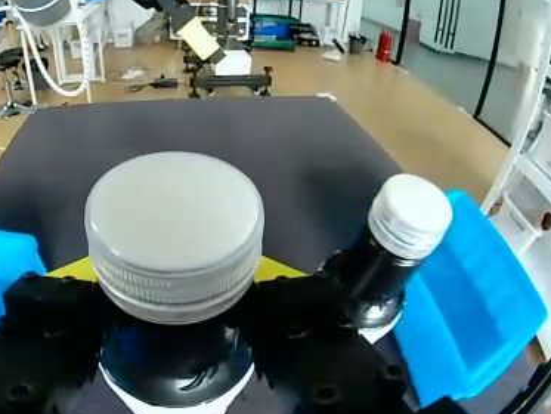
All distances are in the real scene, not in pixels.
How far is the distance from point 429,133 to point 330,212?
2.48 meters

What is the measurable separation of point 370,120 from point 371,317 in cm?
250.7

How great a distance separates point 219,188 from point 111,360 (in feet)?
0.23

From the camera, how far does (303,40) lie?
150.37 inches

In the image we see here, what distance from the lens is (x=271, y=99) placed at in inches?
25.85

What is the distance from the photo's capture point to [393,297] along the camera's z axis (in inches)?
6.37

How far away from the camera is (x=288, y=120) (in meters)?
0.60

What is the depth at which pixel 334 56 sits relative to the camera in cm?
355.7

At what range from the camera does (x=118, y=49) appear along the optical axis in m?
2.97

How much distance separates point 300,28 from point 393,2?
57.85 inches

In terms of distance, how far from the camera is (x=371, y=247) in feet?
0.48

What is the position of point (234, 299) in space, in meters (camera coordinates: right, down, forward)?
(-0.010, 0.026, 0.084)

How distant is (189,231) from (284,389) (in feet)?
0.15

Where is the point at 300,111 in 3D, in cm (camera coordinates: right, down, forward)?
(5.7, -19.5, 63.4)

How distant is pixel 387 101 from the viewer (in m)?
2.81

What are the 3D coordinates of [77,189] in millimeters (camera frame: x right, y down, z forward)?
(-260, -14, 356)

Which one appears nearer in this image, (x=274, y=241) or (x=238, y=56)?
(x=274, y=241)

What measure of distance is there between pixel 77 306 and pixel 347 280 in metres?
0.13

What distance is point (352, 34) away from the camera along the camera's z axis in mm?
4078

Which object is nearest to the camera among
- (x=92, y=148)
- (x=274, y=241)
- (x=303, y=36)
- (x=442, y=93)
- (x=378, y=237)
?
(x=378, y=237)

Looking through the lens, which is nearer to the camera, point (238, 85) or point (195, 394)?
point (195, 394)

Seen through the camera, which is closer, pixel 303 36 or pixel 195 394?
pixel 195 394

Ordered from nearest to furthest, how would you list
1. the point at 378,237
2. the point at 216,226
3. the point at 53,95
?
the point at 216,226
the point at 378,237
the point at 53,95
